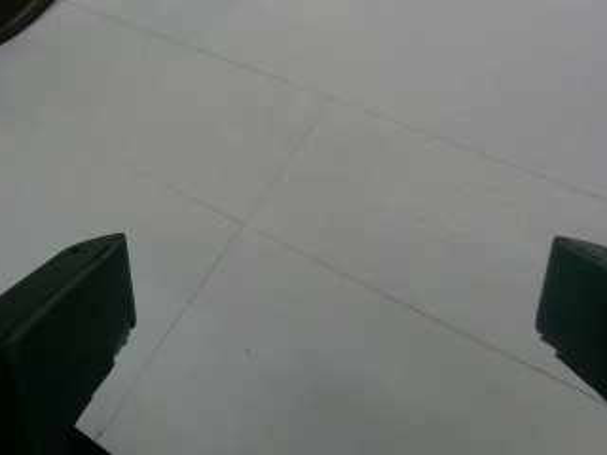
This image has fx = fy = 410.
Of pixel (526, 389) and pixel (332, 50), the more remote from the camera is pixel (332, 50).
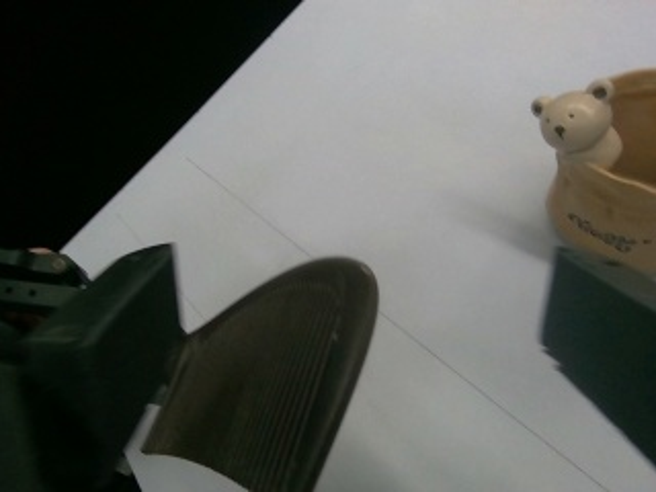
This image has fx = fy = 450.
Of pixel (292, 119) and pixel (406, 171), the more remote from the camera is pixel (292, 119).
